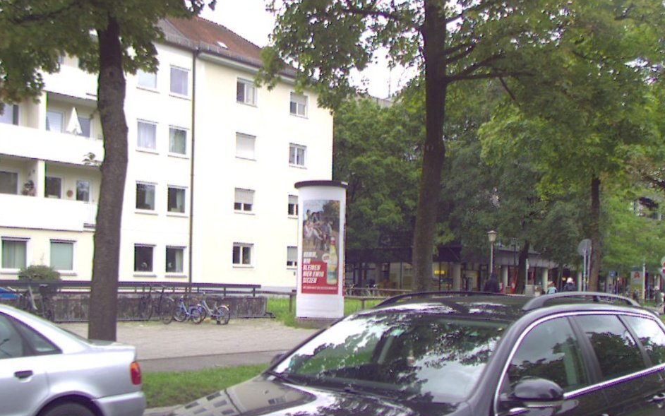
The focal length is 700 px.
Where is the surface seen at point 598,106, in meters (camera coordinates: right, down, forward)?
(4.88, -1.77, 14.07)

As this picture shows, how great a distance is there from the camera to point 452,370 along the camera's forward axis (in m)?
5.05

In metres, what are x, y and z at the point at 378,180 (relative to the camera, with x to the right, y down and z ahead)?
(2.95, -1.68, 47.59)

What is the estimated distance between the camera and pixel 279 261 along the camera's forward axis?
40.2m

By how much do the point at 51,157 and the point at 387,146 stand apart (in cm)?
2533

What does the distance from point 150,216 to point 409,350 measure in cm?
2995

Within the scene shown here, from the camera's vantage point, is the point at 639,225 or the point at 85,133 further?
the point at 639,225

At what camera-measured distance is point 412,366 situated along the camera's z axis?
522 centimetres

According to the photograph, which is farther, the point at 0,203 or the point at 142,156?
the point at 142,156

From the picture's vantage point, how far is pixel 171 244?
34.5 metres

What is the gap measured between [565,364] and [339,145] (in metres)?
42.9

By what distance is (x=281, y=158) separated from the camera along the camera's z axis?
134 feet

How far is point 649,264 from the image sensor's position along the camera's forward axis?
208 ft

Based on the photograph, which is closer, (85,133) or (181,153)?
(85,133)

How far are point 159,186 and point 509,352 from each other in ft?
105

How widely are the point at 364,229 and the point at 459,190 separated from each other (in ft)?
21.4

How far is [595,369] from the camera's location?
13.6ft

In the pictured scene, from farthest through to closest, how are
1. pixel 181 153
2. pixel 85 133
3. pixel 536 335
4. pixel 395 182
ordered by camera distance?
1. pixel 395 182
2. pixel 181 153
3. pixel 85 133
4. pixel 536 335

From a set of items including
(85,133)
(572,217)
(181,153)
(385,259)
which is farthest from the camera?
(385,259)

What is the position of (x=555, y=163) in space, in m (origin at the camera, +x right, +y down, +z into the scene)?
(5.98, -1.11, 20.23)

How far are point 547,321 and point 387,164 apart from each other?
42867mm

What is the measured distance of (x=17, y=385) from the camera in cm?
480

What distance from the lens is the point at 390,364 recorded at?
17.0 ft
